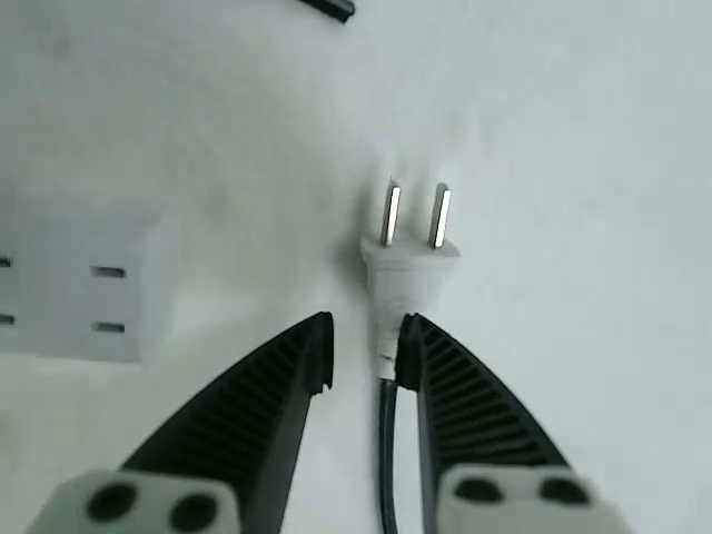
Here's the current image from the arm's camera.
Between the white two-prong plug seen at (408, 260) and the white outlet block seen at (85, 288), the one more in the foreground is the white outlet block.
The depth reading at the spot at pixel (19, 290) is 0.102 m.
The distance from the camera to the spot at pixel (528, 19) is 0.119 m.
